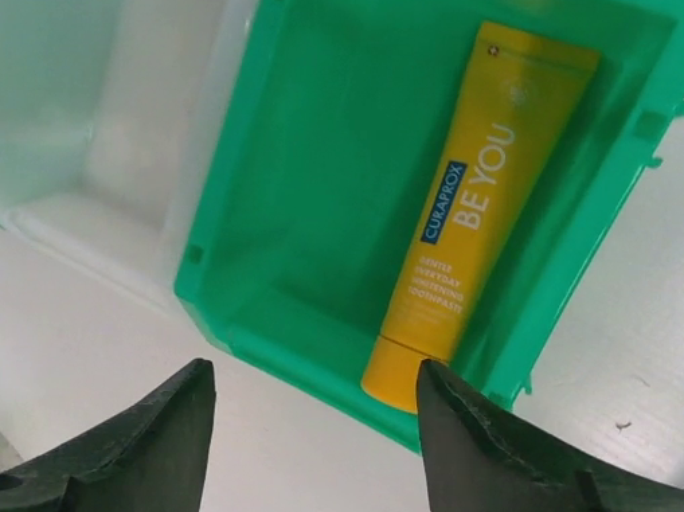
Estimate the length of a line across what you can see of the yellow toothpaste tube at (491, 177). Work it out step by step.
True size ≈ 14.6 cm
Opposite edges: (408, 412), (542, 38)
Size in the image = √((542 - 408)² + (412 - 38)²) = 397 px
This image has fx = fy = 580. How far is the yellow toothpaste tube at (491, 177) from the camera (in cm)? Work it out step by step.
Distance = focal length · true size / size in the image = 580 · 14.6 / 397 = 21.3 cm
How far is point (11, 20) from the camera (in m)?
0.231
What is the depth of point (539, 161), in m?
0.211
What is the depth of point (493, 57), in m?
0.215
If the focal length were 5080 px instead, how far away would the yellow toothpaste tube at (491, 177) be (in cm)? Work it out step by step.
Distance = focal length · true size / size in the image = 5080 · 14.6 / 397 = 186.8 cm
